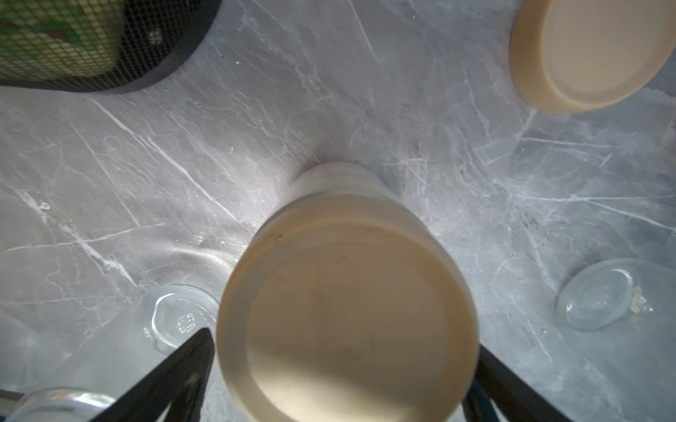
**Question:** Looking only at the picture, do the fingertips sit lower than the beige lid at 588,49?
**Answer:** yes

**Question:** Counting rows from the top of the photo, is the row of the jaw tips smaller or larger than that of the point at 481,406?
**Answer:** smaller

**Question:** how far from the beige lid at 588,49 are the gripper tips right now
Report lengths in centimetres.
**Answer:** 20.5 cm

